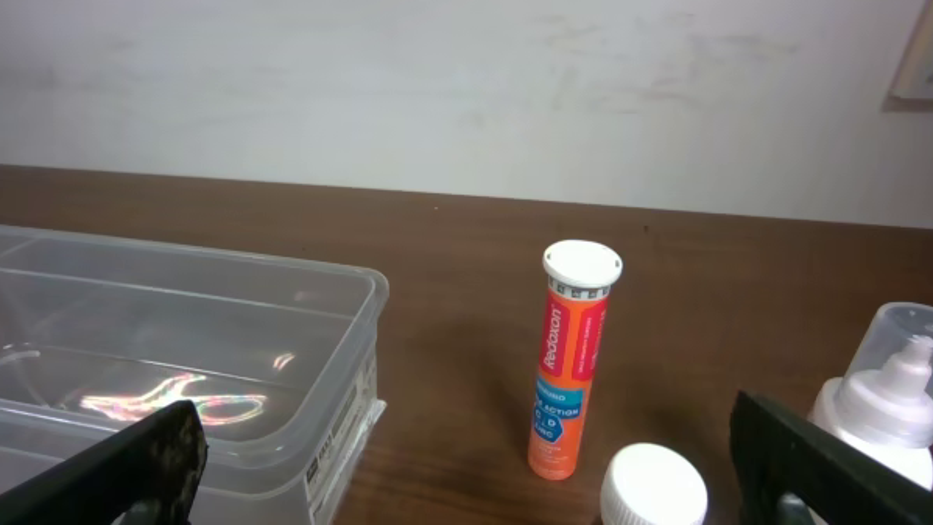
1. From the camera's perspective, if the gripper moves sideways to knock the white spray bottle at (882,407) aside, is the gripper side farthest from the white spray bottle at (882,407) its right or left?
left
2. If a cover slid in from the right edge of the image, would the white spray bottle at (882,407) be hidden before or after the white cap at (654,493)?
before
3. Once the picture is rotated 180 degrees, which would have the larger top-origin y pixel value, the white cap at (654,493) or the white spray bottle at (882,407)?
the white spray bottle
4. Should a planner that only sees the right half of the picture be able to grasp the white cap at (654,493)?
yes
